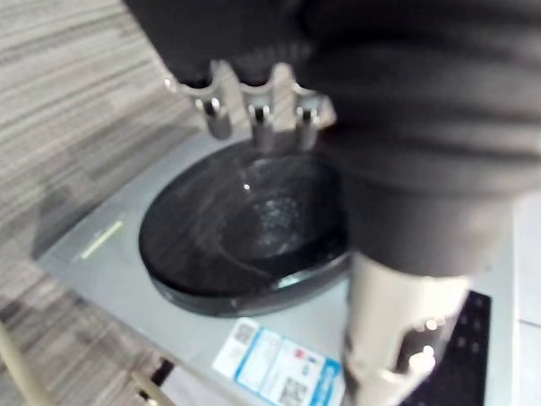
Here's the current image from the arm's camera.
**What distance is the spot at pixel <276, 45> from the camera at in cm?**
6.4 cm.

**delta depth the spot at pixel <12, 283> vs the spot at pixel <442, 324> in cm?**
About 49.6 cm further away.

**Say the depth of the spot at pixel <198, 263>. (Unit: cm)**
It's roughly 38.5 cm from the lens.

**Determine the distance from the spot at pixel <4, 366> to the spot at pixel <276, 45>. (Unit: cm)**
Around 83.0 cm, point to point.

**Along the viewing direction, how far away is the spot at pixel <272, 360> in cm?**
It's about 29.1 cm away.

